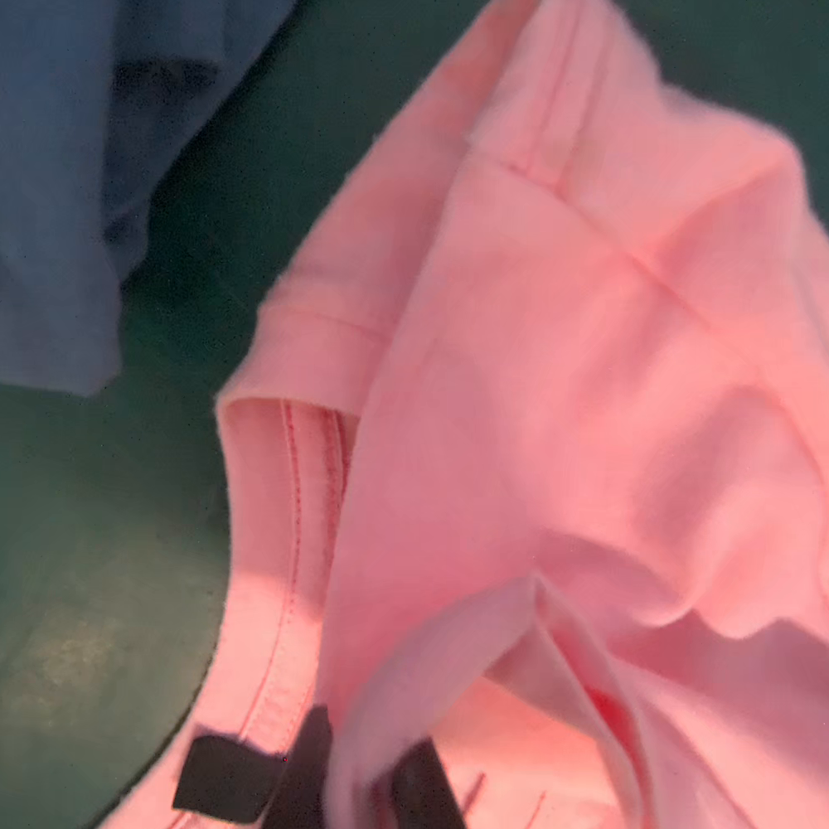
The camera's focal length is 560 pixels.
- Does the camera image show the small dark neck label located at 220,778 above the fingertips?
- No.
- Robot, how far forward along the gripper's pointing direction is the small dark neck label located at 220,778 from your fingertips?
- 0.011 m.
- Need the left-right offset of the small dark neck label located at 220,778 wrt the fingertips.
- Left by 0.030 m.
